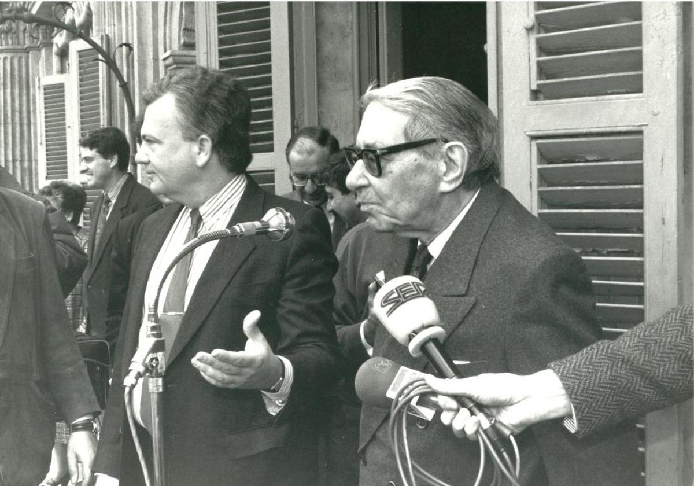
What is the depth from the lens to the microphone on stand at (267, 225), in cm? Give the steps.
Edges: (232, 236), (287, 211)
Physical span across the view ≈ 13.6 cm
Apparent span = sqrt((287 - 232)^2 + (236 - 211)^2) = 60 px
Focal length ≈ 1010 px
Distance from the camera = focal length * physical span / apparent span = 1010 * 13.6 / 60 = 228.9 cm
